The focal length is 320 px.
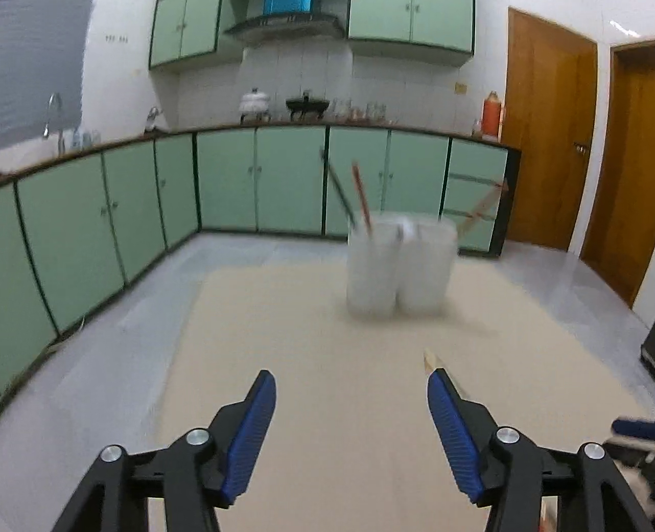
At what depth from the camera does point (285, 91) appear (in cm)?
218.1

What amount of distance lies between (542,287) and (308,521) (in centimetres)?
194.3

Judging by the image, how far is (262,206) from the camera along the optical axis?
2.061 m

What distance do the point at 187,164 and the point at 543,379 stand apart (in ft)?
7.239

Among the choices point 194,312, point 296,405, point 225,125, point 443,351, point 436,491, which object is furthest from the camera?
point 225,125

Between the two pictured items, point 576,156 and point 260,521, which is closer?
point 260,521

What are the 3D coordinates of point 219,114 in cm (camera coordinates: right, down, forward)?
(-92.5, -129.3, 233.8)

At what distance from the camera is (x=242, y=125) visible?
184.5cm

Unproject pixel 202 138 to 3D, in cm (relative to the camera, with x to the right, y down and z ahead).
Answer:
(-87.1, -88.9, 191.8)

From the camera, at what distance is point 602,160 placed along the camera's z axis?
1718 mm

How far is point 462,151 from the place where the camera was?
166.6 centimetres

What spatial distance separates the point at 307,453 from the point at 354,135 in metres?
1.800

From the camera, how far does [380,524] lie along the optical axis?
0.171 m

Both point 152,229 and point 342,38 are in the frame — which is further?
point 342,38

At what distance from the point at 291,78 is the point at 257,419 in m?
2.558

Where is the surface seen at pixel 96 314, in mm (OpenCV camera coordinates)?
(-1161, 206, 1240)

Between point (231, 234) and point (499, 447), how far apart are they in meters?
2.273

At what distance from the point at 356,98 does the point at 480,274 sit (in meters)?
2.018

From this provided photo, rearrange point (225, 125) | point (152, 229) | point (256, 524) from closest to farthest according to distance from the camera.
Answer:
point (256, 524) → point (152, 229) → point (225, 125)

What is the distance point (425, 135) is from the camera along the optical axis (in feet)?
5.488

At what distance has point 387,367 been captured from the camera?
0.335 m

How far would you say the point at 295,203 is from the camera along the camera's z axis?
201.3cm
